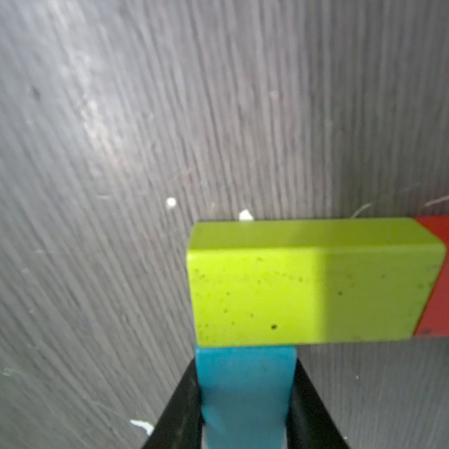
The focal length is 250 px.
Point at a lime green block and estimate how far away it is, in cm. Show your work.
Location: (295, 281)
Endpoints: (189, 285), (435, 278)
Apparent size = sqrt((435 - 189)^2 + (285 - 278)^2) = 246 px
Physical size: about 5.8 cm
Distance from the camera = focal length * physical size / apparent size = 250 * 5.8 / 246 = 5.9 cm
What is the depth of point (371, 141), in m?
0.060
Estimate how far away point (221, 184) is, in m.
0.064
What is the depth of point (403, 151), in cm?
6.1
